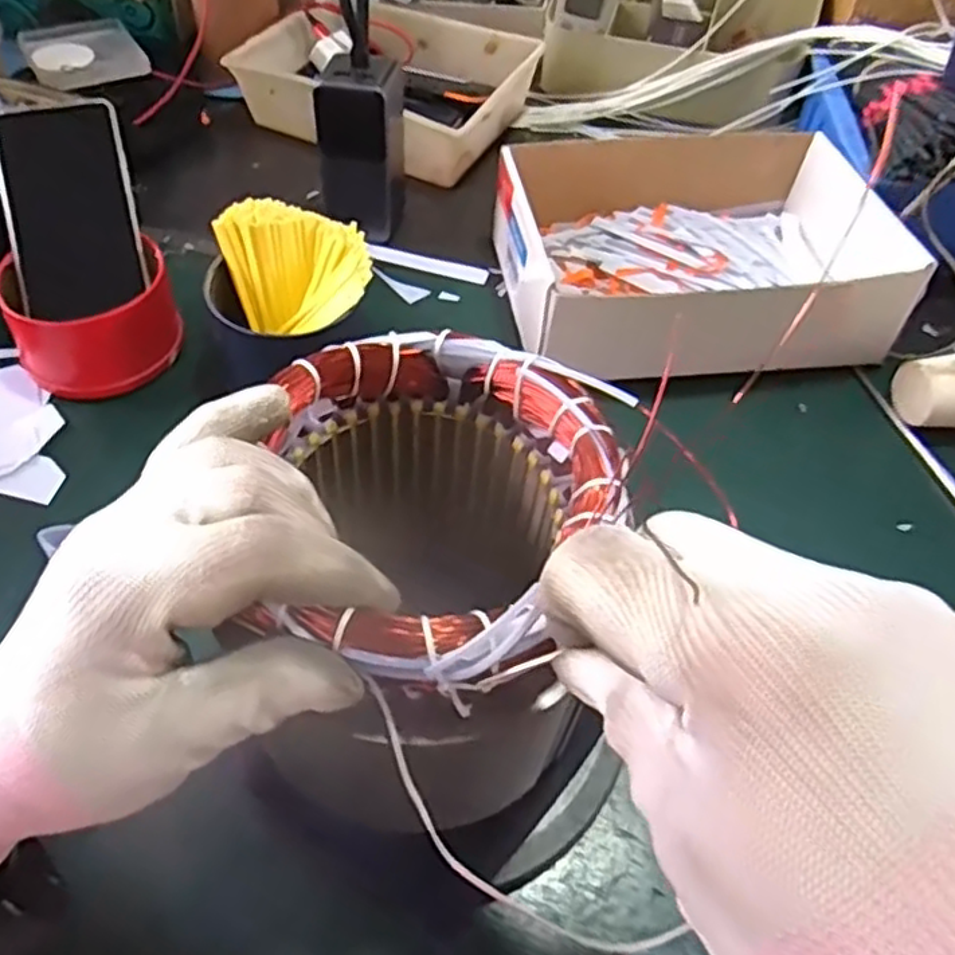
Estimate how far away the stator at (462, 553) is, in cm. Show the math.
Edge pixels: (410, 334), (410, 835)
Physical size ≈ 19.8 cm
Apparent size = 835 − 334 = 501 px
Focal length ≈ 810 px
Depth = focal length × physical size / apparent size = 810 × 19.8 / 501 = 32.0 cm
